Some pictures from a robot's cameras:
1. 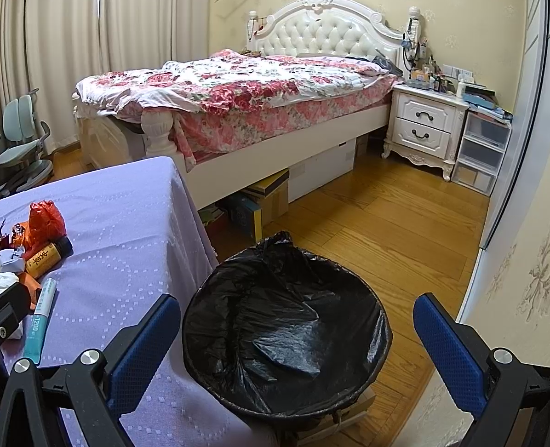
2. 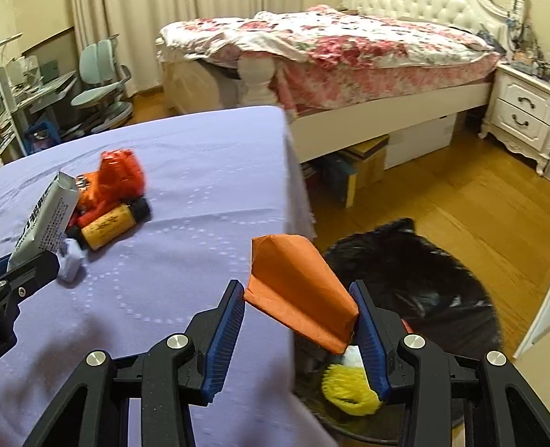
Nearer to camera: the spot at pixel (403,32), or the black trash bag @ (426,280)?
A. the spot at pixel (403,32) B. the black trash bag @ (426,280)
B.
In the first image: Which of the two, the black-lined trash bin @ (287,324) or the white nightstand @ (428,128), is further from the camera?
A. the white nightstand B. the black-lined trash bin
A.
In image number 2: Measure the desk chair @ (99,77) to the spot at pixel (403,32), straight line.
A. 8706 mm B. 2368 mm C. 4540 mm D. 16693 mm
B.
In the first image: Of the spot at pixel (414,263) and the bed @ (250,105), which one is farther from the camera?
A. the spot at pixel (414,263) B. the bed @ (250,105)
A.
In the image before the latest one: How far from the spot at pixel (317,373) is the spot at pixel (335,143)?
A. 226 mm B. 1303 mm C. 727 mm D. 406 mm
B.
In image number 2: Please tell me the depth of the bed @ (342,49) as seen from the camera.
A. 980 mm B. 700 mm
B.
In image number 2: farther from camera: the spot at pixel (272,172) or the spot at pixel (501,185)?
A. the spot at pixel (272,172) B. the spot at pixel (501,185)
B.
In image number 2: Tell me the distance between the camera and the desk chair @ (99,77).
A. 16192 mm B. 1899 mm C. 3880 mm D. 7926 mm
B.
